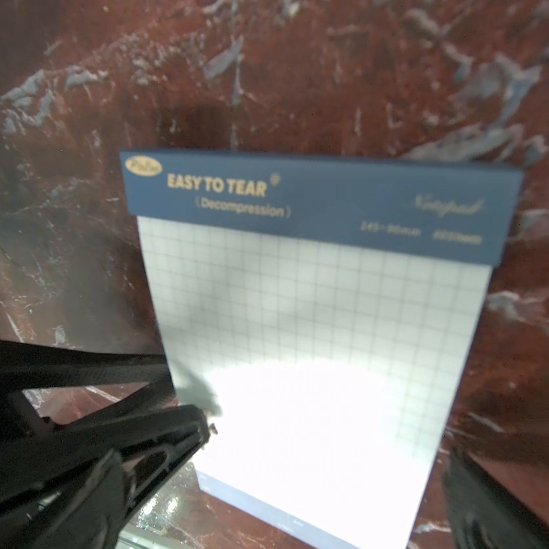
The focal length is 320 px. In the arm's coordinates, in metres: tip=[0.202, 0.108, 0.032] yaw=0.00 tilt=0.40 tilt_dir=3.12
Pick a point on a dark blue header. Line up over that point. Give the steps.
Dark blue header: at (351, 212)
Spot straight below the gripper: (299, 430)
Error right in the picture: about 0.011 m
Error up in the picture: about 0.070 m
Picture right, in the arm's axes = (cos(yaw), sin(yaw)) = (cos(0.00), sin(0.00)) = (1.000, 0.000)
Picture up, in the arm's axes = (-sin(yaw), cos(yaw)) = (0.000, 1.000)
Move = error right * picture right + error up * picture up = 0.011 * (1.000, 0.000) + 0.070 * (0.000, 1.000) = (0.011, 0.070) m
New position = tip + move = (0.202, 0.108) + (0.011, 0.070) = (0.213, 0.178) m
Distance to move = sqrt(0.011^2 + 0.070^2) = 0.071 m
Already lined up (within 0.02 m)? 0.071 >= 0.02, so no
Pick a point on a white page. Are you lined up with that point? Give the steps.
White page: at (322, 336)
Spot straight below the gripper: (299, 430)
Error right in the picture: about 0.006 m
Error up in the picture: about 0.038 m
Picture right, in the arm's axes = (cos(yaw), sin(yaw)) = (cos(0.00), sin(0.00)) = (1.000, 0.000)
Picture up, in the arm's axes = (-sin(yaw), cos(yaw)) = (0.000, 1.000)
Move = error right * picture right + error up * picture up = 0.006 * (1.000, 0.000) + 0.038 * (0.000, 1.000) = (0.006, 0.038) m
New position = tip + move = (0.202, 0.108) + (0.006, 0.038) = (0.208, 0.146) m
Distance to move = sqrt(0.006^2 + 0.038^2) = 0.038 m
Lined up (within 0.02 m)? 0.038 >= 0.02, so no
